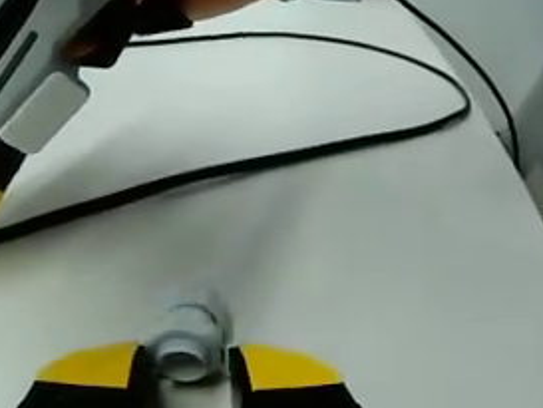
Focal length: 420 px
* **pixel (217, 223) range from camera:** 19.6cm.
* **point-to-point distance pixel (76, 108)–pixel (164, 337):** 8.5cm.
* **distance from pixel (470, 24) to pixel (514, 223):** 216.2cm.
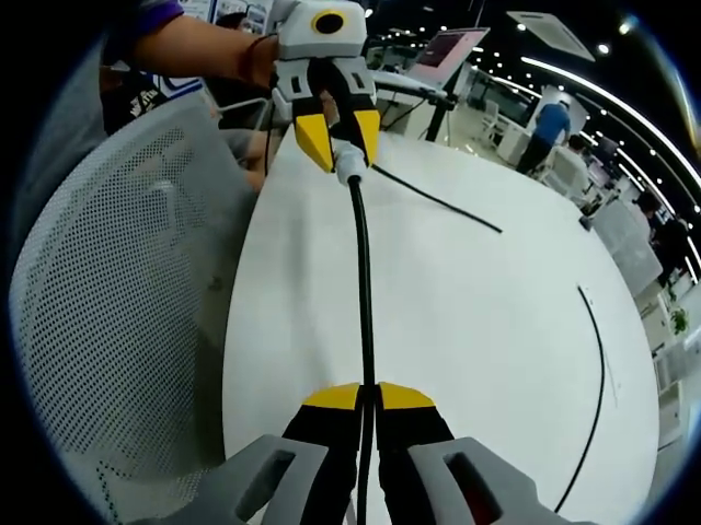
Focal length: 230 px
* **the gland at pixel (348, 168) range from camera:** 14.3cm.
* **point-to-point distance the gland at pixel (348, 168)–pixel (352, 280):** 11.7cm.
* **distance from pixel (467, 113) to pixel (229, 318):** 577.7cm.
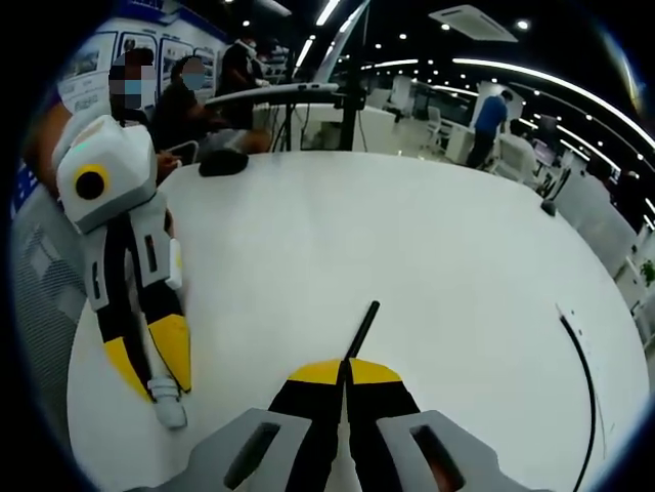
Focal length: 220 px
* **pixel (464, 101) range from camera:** 375.1cm.
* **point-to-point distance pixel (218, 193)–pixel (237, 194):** 3.5cm.
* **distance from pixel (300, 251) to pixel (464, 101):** 619.3cm.
